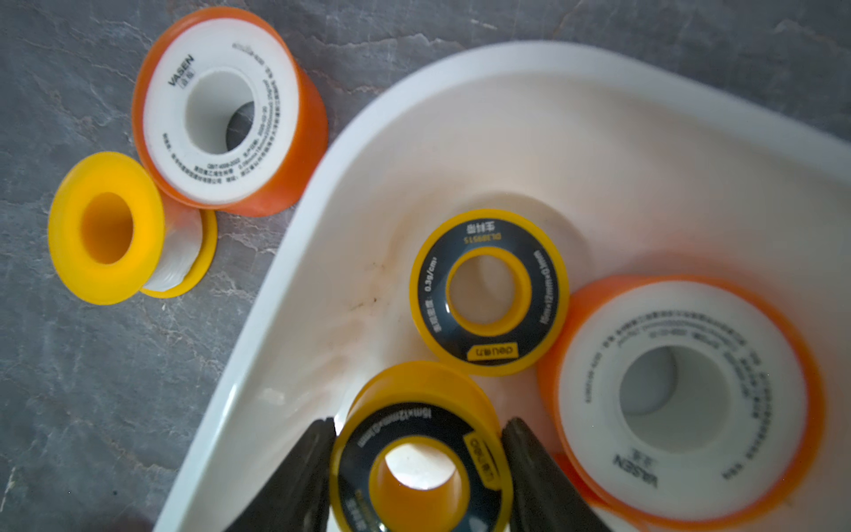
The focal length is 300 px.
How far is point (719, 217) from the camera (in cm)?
7.6
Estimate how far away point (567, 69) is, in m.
0.058
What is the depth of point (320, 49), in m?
0.134
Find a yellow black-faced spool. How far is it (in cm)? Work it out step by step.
Position in the image: (421, 403)
Edge pixels: (334, 446), (501, 446)
Size in the image = 501 - 334 = 167 px
True size: about 4.6 cm
Distance from the camera = focal length * true size / size in the image = 300 * 4.6 / 167 = 8.3 cm
